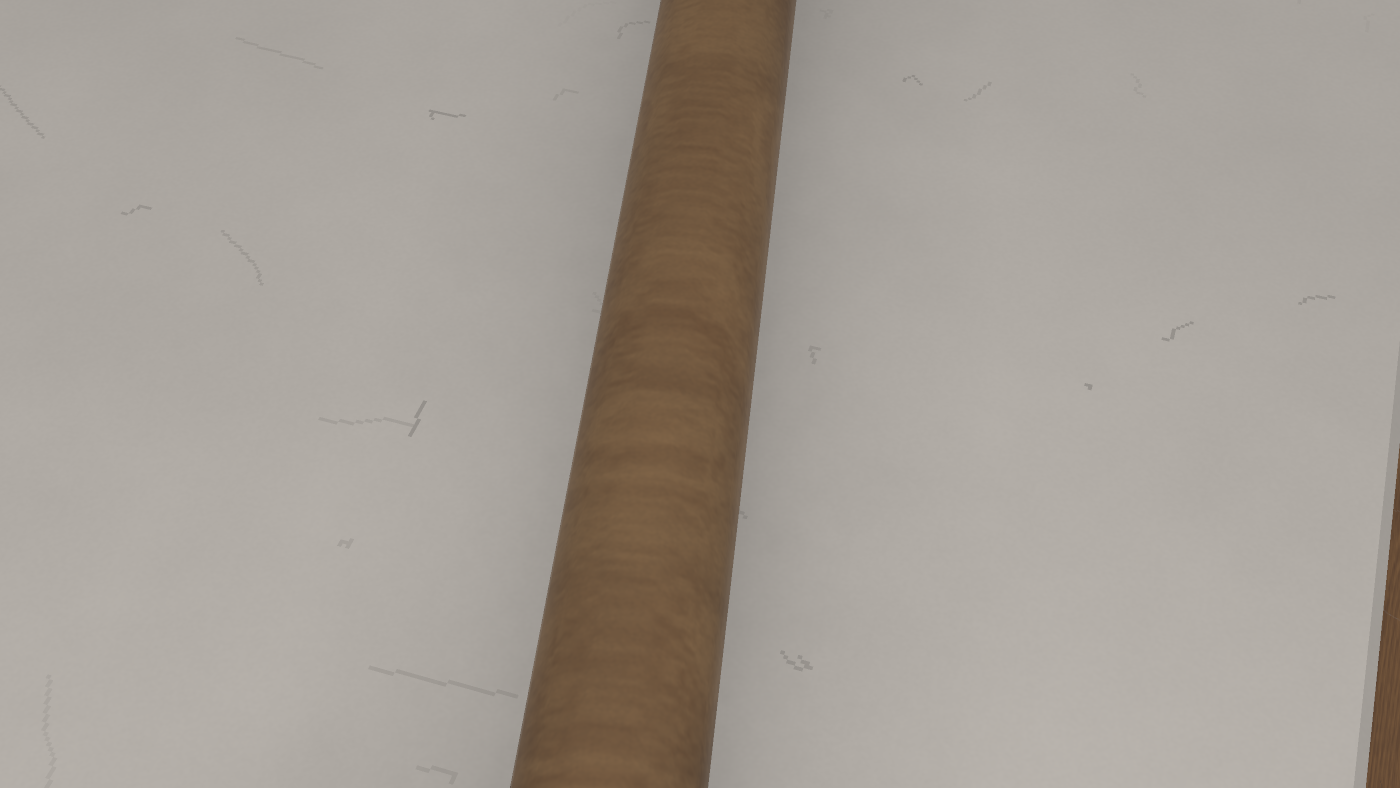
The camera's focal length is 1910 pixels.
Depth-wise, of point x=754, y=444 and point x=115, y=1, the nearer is point x=754, y=444.
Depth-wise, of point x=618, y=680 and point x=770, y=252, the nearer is point x=618, y=680.
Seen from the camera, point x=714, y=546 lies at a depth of 10.2 inches.
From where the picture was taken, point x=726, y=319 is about 11.2 inches away.
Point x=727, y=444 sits 10.7 inches from the camera.
